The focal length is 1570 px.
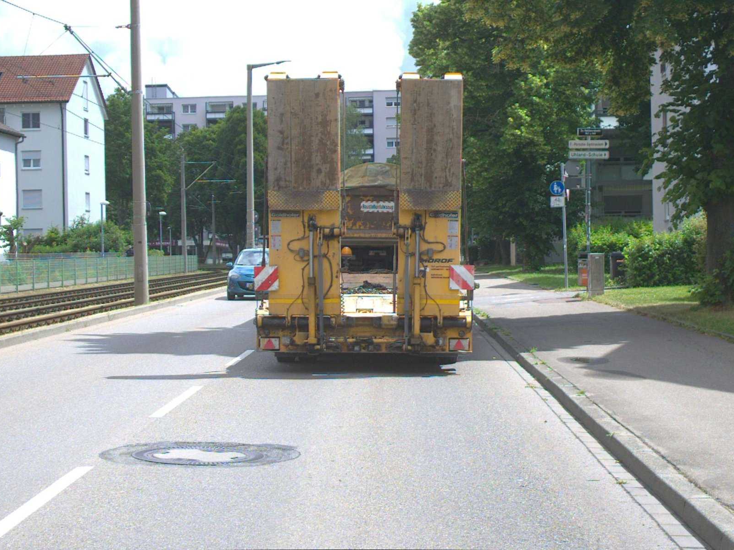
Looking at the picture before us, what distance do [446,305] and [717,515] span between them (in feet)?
31.8

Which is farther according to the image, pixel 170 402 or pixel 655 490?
pixel 170 402

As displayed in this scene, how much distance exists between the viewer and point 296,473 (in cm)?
1040

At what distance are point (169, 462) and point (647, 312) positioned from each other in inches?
795

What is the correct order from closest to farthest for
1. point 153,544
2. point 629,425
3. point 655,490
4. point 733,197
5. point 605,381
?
1. point 153,544
2. point 655,490
3. point 629,425
4. point 605,381
5. point 733,197

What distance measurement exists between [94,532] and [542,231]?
63.8 meters

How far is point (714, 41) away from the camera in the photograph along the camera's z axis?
2706cm

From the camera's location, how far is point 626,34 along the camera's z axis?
29.8 m

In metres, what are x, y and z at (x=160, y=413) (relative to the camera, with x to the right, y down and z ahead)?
(-1.84, 1.23, 14.00)

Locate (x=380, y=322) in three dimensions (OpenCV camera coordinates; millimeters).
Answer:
(151, 547, 18042)

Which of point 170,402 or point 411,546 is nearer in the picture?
point 411,546

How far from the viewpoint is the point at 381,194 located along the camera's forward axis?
94.7ft

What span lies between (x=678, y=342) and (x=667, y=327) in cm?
352

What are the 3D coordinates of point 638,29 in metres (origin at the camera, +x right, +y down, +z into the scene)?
(5.12, -4.60, 29.70)

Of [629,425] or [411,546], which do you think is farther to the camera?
[629,425]

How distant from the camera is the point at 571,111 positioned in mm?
74629

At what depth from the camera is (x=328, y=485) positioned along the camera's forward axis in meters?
9.97

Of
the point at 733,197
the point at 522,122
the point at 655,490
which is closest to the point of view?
the point at 655,490

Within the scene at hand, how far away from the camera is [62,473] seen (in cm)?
1038

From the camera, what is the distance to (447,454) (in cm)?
1153

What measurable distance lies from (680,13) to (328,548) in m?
17.8

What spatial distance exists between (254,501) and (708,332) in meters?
15.3

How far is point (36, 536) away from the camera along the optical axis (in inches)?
319
